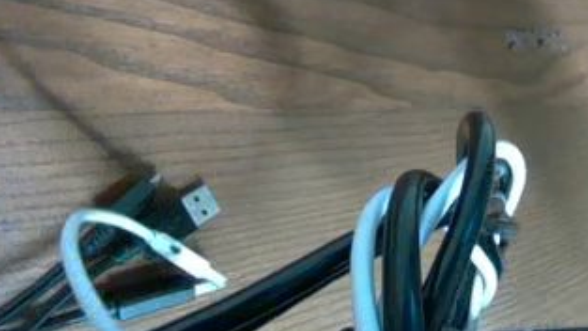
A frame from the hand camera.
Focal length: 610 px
### Depth reading at the spot at (123,168)?
23.3 centimetres.

### So how far away from us is the spot at (564,74) in this picture?
43.5 centimetres.

### Can you tell how far the spot at (104,25) is from the camera?
22.8 centimetres.

